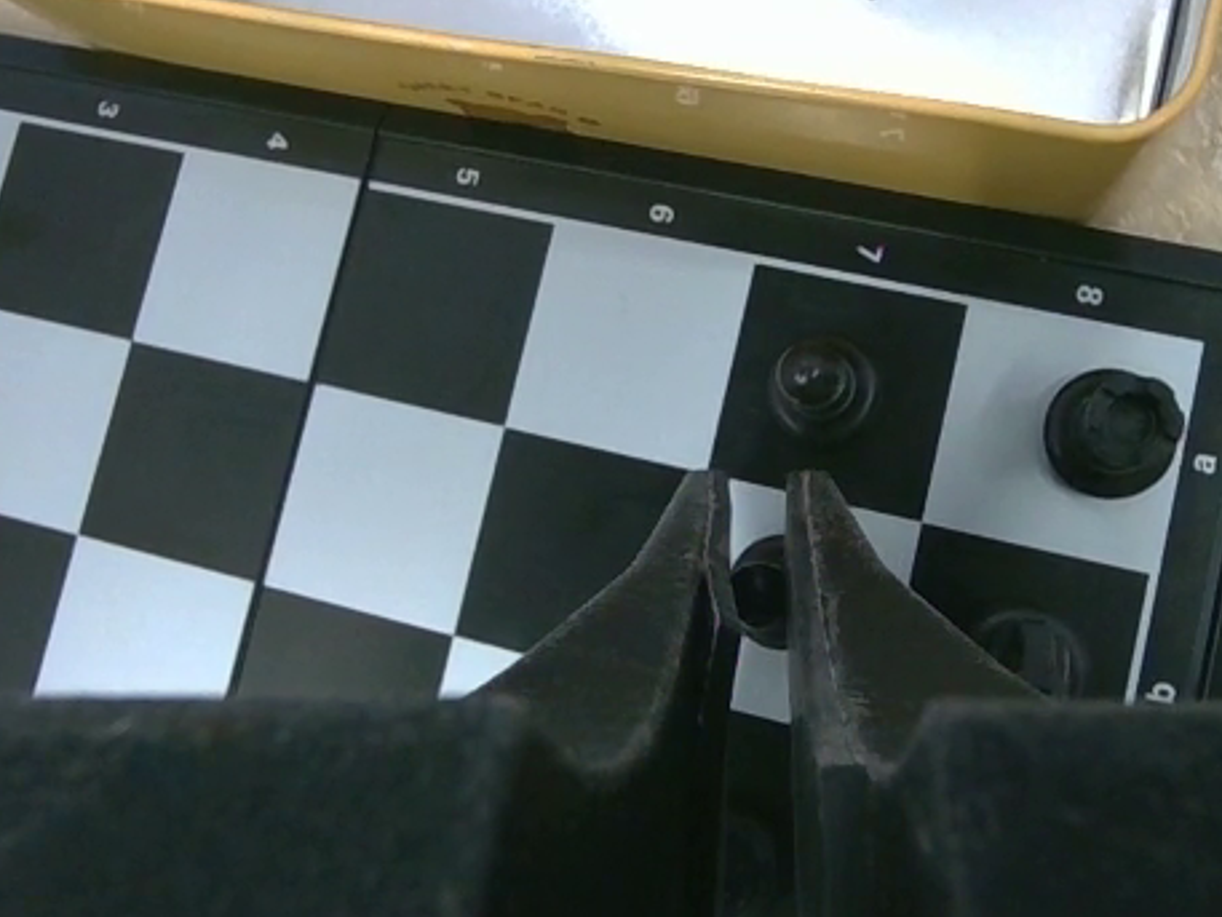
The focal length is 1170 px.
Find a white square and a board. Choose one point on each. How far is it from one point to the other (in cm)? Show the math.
White square: pixel (394, 461), depth ~ 17.5 cm
Board: pixel (330, 348), depth ~ 17.9 cm
Difference in the image plane ~ 2.0 cm
Depth difference = 17.9 - 17.5 = 0.4 cm
Total distance = sqrt(difference in the image plane**2 + depth difference**2) = sqrt(2.0**2 + 0.4**2) = 2.0 cm
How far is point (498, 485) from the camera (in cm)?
17.2
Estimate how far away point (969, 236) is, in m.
0.17
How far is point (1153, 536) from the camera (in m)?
0.16
